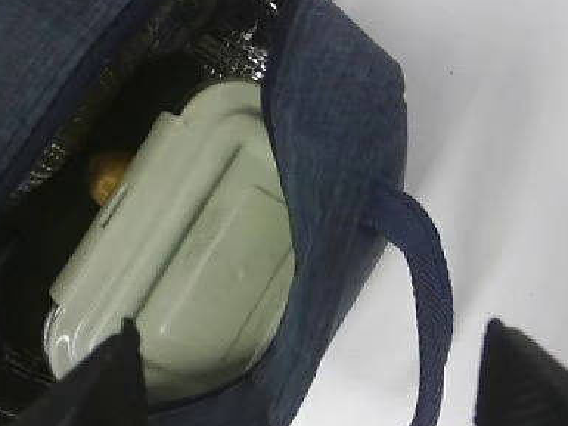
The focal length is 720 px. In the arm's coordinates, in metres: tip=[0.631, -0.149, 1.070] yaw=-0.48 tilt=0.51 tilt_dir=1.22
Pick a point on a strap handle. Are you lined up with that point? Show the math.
Strap handle: pixel (396, 217)
Spot straight below the gripper: (327, 329)
Gap right in the picture: about 0.024 m
Gap up in the picture: about 0.040 m
Picture right, in the arm's axes = (cos(yaw), sin(yaw)) = (cos(-0.48), sin(-0.48)) = (0.887, -0.462)
Picture up, in the arm's axes = (-sin(yaw), cos(yaw)) = (0.462, 0.887)
Move = gap right * picture right + gap up * picture up = 0.024 * (0.887, -0.462) + 0.040 * (0.462, 0.887) = (0.040, 0.024) m
Target = tip + move = (0.631, -0.149) + (0.040, 0.024) = (0.671, -0.125) m
Distance to move = sqrt(0.040^2 + 0.024^2) = 0.047 m
Lined up (within 0.02 m)? 0.047 >= 0.02, so no
